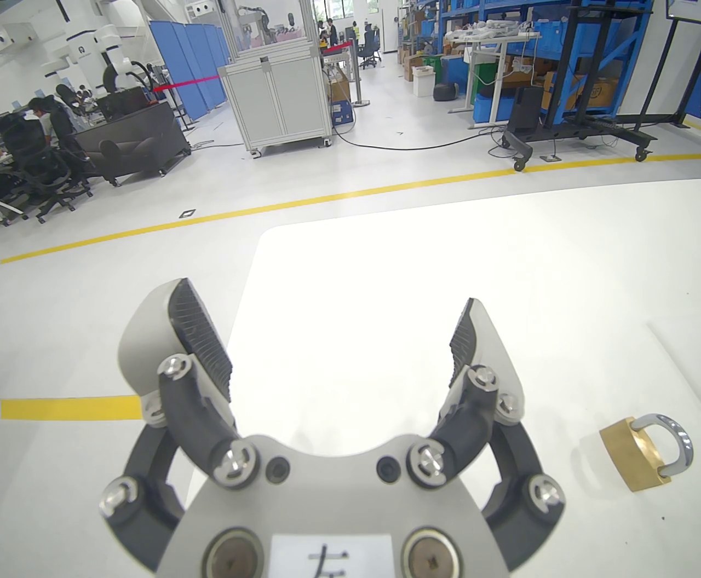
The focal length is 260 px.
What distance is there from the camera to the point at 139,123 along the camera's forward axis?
9.067ft

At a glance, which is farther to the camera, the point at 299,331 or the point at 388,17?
the point at 388,17

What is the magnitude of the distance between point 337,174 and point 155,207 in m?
1.75

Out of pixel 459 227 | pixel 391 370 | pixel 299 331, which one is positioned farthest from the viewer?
pixel 459 227

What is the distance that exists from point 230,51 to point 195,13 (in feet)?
18.78

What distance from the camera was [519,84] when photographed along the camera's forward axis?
2.36m

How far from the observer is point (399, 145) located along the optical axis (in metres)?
2.56

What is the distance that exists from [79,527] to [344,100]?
4.27m

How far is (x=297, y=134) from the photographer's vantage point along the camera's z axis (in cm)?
280.4

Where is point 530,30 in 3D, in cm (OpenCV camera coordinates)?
(167.8, -228.7, 206.6)

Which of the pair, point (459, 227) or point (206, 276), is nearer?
point (459, 227)

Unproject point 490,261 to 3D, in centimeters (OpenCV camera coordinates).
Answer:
(19.0, -3.5, 32.9)

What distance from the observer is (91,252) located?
202.0cm

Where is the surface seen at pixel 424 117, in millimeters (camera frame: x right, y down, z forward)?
(1021, -2097, 3130)

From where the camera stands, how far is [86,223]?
2481 millimetres

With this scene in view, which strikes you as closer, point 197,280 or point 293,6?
point 197,280

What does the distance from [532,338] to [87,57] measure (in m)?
4.37

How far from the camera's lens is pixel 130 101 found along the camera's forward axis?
109.19 inches

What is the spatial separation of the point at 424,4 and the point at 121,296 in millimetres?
7724

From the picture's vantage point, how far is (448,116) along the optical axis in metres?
3.04

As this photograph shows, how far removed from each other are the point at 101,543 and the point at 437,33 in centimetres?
725.8

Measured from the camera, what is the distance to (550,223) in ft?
1.18

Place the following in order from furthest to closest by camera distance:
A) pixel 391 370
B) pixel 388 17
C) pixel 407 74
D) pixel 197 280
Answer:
pixel 388 17 → pixel 407 74 → pixel 197 280 → pixel 391 370
